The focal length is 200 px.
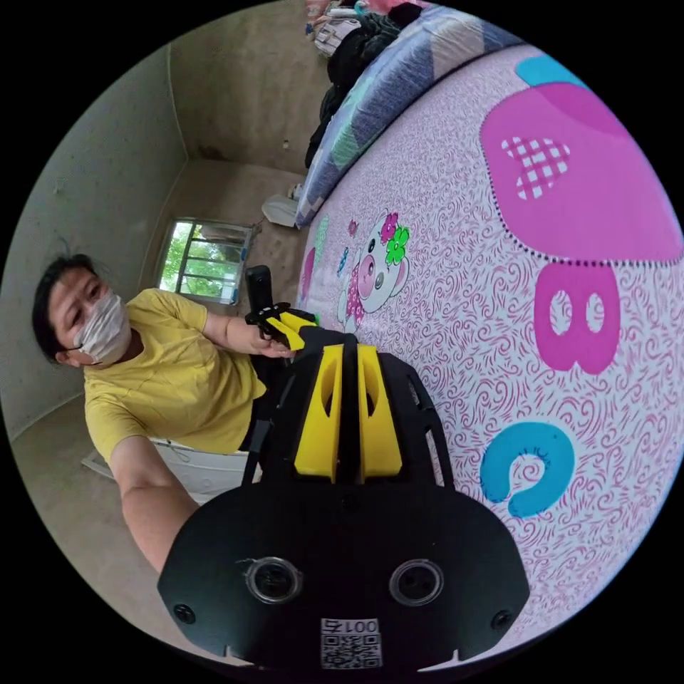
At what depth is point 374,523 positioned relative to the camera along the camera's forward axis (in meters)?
0.04

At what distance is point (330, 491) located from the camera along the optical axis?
48 millimetres

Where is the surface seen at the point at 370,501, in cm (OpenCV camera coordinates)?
(0.7, 4.1, 4.5)

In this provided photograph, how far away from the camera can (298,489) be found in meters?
0.05

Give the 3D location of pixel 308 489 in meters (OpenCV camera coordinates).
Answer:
(-0.010, 0.039, 0.048)

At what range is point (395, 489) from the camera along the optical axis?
0.05 m

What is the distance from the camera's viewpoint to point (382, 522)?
0.132 ft

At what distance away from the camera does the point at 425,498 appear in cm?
4.5

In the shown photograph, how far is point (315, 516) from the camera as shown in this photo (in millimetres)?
42

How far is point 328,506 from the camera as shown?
1.73 inches

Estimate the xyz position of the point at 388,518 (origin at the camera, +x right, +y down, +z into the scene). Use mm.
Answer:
(12, 44, 41)

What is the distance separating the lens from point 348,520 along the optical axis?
41 millimetres
